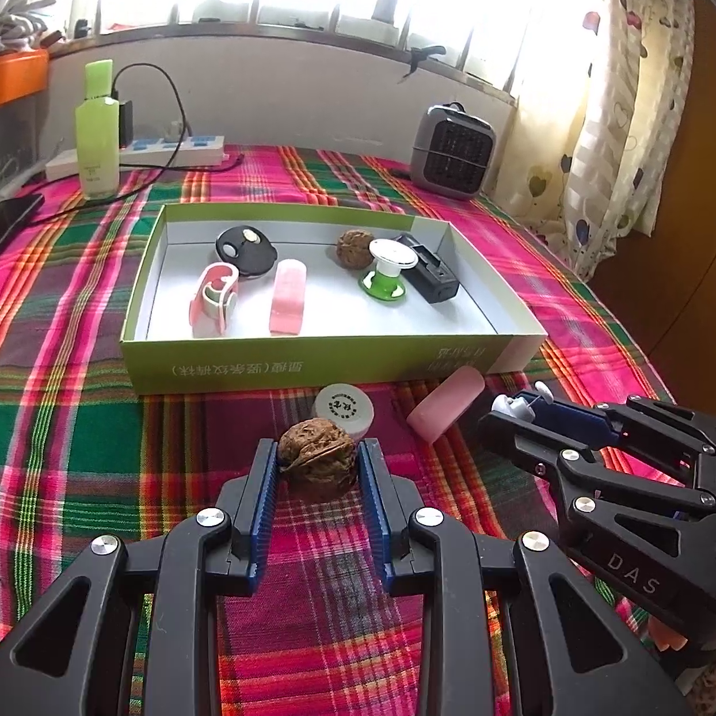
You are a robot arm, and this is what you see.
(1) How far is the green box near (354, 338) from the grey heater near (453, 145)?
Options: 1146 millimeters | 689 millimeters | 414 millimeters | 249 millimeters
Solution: 414 millimeters
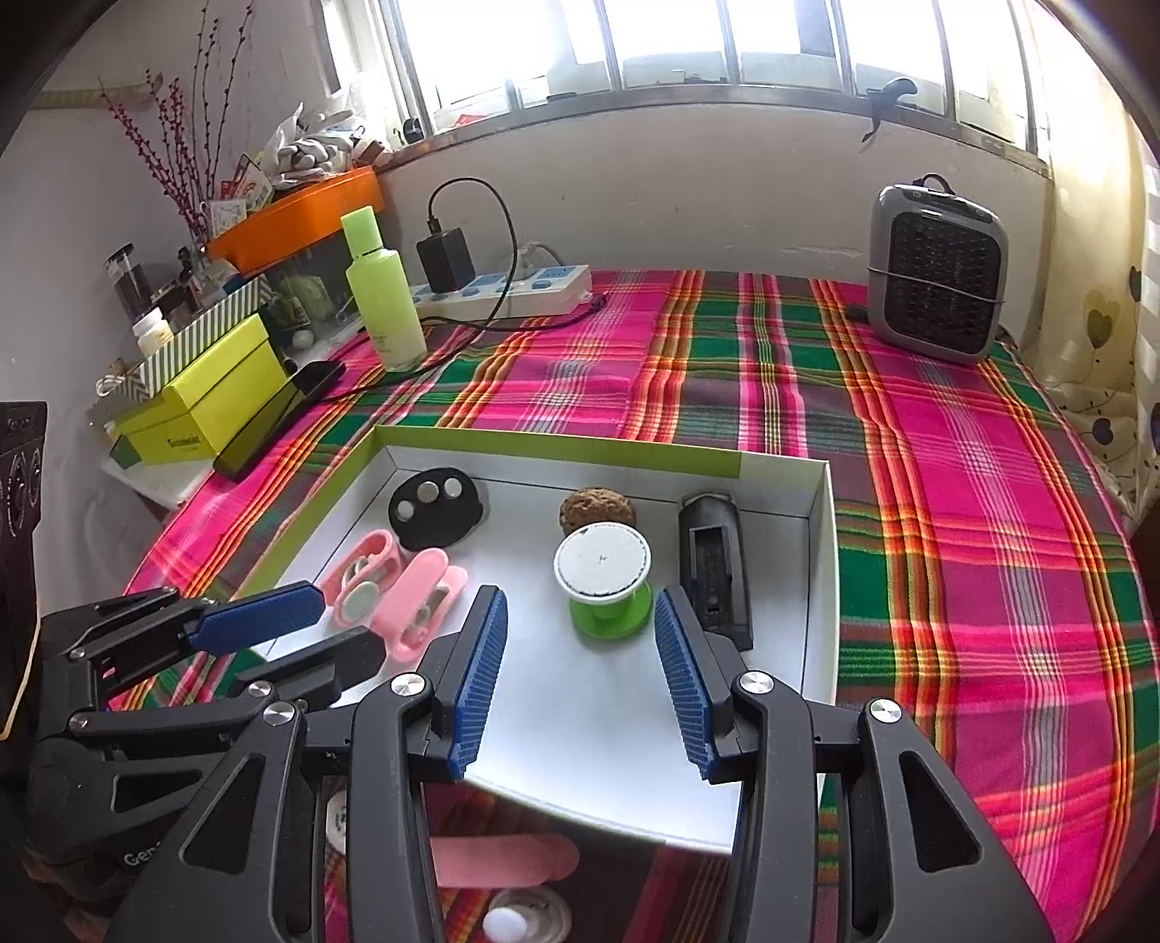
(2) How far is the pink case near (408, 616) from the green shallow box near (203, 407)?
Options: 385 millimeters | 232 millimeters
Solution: 385 millimeters
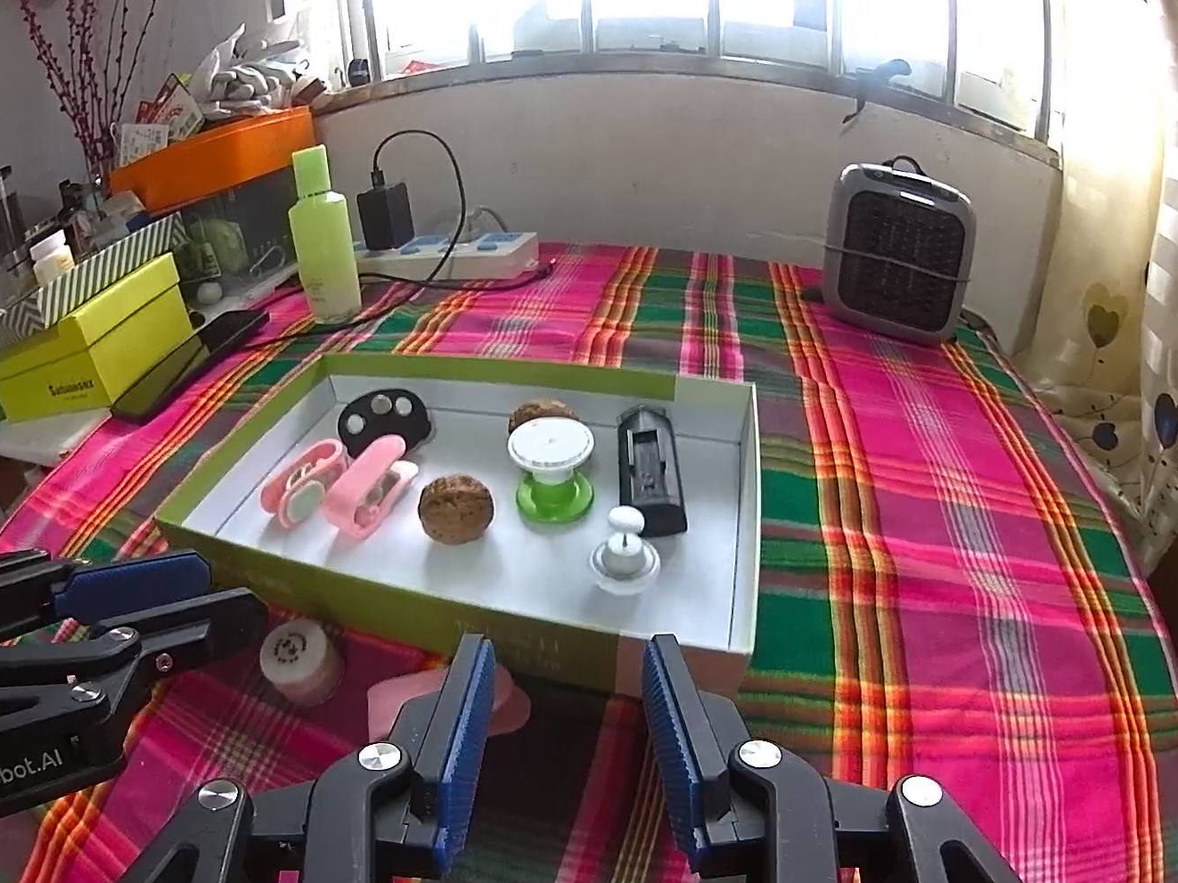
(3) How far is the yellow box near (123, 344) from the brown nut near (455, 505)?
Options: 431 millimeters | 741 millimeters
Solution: 431 millimeters
